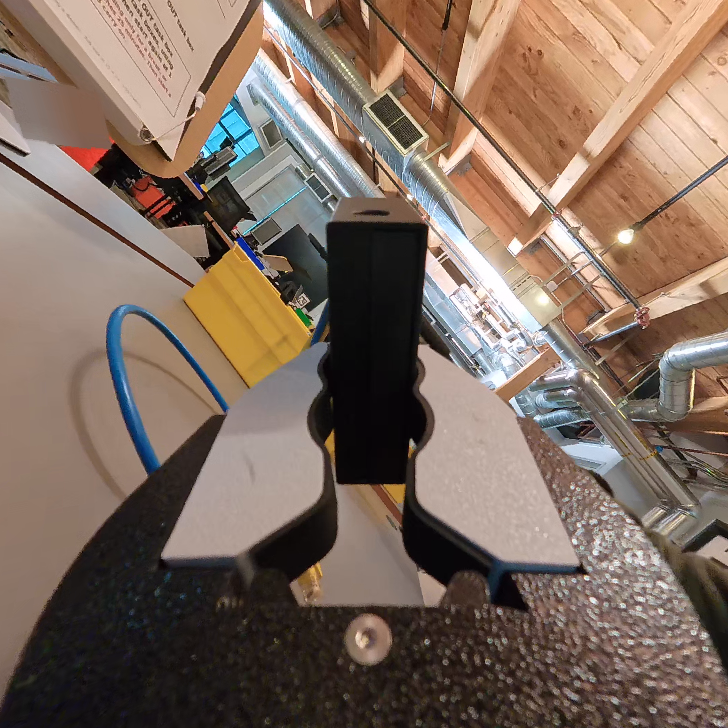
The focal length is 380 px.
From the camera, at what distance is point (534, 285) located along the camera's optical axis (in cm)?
380.3

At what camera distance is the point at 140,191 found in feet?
14.375

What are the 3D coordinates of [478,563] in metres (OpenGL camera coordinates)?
(0.019, -0.034, -0.061)

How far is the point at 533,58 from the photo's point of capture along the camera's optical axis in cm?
302.3

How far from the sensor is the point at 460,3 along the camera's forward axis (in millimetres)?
3309

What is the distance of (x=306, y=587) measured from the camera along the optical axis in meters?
0.253

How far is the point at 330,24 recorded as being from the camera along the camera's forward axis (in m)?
4.849

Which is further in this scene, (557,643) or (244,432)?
(244,432)

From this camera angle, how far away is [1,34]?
3933 millimetres

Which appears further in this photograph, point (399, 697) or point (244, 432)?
point (244, 432)

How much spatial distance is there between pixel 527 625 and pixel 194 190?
236.3 centimetres

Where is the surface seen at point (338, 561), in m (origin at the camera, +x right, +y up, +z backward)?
(-0.023, -0.184, -0.341)

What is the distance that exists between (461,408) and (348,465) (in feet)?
0.152

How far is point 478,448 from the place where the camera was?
0.271ft

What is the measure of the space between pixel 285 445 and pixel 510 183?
479.9cm

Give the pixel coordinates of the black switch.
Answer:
[373,344]

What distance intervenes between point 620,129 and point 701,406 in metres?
2.596
